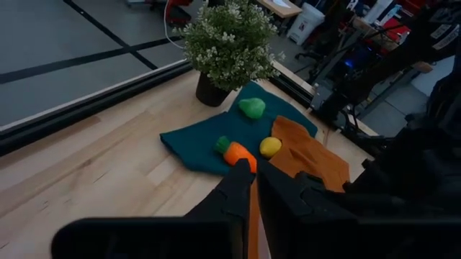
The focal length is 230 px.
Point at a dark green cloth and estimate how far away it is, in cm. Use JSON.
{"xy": [189, 141], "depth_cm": 40.8}
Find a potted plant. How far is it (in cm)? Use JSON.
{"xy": [231, 32], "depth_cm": 40.3}
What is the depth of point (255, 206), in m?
0.379
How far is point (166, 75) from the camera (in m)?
0.506
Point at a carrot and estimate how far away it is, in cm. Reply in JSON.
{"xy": [234, 152], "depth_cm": 40.4}
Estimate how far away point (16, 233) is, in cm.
23.5
